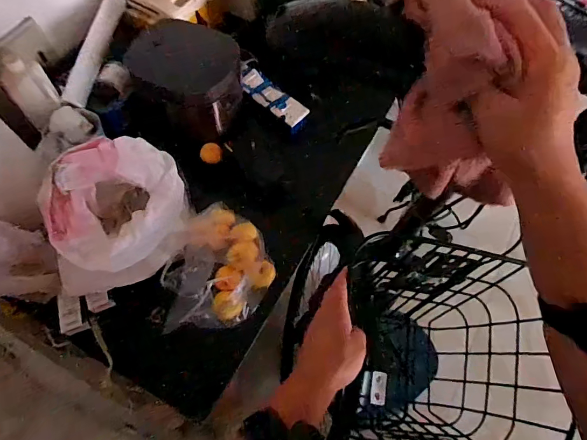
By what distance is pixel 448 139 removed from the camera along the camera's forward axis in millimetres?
316

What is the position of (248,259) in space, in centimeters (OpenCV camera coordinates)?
(-11.6, 10.2, 103.1)

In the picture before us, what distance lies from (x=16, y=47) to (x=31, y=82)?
162mm

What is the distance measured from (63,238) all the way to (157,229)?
0.19m

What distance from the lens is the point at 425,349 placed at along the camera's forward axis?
697 mm

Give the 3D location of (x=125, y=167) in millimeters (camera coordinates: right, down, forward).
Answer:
(-375, -117, 888)

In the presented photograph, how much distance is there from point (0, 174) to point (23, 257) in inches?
7.93

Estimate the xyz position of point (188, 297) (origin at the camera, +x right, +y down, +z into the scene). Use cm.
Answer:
(-25.6, 18.9, 97.3)

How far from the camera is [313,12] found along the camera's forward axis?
1.31 meters

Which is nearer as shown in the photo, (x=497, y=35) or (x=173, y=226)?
(x=497, y=35)

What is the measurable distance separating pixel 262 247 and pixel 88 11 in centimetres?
94.1

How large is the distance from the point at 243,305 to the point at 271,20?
972 millimetres

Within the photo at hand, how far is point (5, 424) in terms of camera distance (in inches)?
26.19

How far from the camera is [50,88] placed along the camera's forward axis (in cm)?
112.6

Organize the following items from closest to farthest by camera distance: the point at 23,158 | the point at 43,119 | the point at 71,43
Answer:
the point at 23,158
the point at 43,119
the point at 71,43

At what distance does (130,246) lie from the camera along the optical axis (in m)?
0.84

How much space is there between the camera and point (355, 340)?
1.442 feet

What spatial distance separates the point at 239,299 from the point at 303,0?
980 millimetres

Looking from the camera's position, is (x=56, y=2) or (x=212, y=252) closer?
(x=212, y=252)

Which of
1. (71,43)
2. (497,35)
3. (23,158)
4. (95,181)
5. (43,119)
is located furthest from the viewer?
(71,43)

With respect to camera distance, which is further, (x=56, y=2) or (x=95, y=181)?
(x=56, y=2)

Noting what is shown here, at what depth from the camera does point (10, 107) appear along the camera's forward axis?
1.01 metres

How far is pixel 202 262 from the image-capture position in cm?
101.2
